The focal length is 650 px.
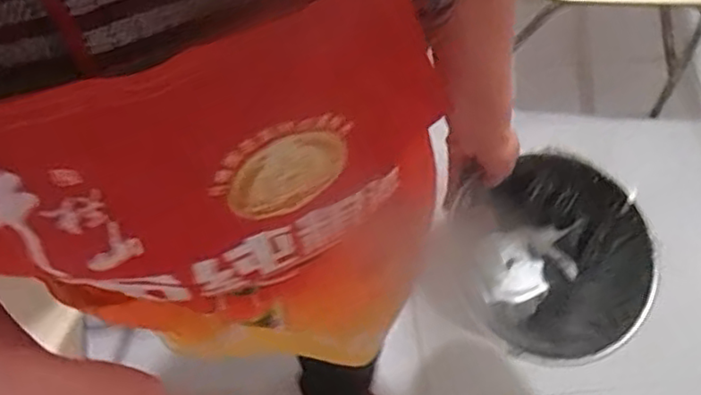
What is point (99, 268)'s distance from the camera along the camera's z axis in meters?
0.341

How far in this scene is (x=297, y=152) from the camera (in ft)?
1.050

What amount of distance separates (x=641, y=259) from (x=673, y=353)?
0.938m

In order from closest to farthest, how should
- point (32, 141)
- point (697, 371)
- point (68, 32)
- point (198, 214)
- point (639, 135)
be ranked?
point (68, 32), point (32, 141), point (198, 214), point (697, 371), point (639, 135)

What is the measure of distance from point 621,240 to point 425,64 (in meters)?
0.559

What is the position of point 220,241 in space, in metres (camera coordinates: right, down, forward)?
(-0.071, 0.024, 0.355)

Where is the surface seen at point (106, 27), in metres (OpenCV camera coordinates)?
(-0.091, -0.063, 0.247)

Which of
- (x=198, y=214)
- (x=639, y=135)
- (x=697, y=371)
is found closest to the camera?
(x=198, y=214)

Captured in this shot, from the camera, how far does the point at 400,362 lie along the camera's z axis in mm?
1375

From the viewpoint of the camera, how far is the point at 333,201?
1.263ft

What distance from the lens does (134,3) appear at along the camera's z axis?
0.805 ft

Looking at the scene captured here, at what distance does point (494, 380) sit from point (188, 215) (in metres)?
1.229

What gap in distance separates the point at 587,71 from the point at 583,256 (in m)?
0.906

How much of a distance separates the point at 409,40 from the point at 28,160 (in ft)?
0.569

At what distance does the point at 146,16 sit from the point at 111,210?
0.107m

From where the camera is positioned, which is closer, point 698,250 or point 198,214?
point 198,214

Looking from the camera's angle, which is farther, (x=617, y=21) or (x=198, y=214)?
(x=617, y=21)

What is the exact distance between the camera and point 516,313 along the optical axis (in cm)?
92.8

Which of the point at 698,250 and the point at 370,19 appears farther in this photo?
the point at 698,250

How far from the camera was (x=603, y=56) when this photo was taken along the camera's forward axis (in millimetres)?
1639

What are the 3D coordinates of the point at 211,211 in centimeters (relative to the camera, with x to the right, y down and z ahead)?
(-6.8, 0.7, 32.3)

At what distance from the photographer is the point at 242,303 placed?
0.534 meters

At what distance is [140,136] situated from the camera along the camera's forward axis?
283 mm
